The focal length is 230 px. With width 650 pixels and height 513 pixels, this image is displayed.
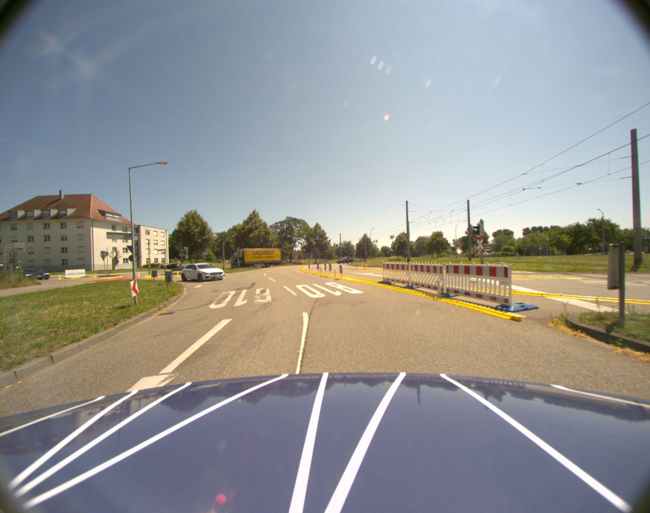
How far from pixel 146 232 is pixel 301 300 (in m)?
74.4

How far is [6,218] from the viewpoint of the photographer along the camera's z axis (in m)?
52.2

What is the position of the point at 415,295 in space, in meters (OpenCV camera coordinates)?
(3.12, 1.28, 8.00)

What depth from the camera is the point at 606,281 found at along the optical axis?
9339 millimetres

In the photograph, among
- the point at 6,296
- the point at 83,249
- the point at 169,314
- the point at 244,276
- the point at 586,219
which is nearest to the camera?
the point at 169,314

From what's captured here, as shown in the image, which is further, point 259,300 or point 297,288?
point 297,288

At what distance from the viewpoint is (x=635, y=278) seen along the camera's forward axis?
9.88 m

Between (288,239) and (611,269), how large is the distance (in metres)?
59.8

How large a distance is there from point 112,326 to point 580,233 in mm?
107133

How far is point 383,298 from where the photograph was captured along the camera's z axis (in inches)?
324

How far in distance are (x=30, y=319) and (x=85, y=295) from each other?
625 cm

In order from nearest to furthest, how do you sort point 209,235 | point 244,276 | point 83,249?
point 244,276 → point 209,235 → point 83,249

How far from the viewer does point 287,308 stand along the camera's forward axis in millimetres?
7468

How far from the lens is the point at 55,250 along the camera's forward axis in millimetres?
51390

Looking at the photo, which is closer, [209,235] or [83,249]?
[209,235]

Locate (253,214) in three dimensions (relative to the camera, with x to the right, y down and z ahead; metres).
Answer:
(-15.04, -9.17, 47.21)

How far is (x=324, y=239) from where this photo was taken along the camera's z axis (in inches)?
2525

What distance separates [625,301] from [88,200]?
82889 millimetres

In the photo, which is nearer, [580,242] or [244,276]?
[244,276]

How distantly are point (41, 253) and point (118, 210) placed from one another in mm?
17412

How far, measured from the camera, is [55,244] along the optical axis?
51.4 m

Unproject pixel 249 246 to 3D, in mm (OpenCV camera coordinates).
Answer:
(-15330, -2577, 45877)

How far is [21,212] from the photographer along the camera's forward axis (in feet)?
176
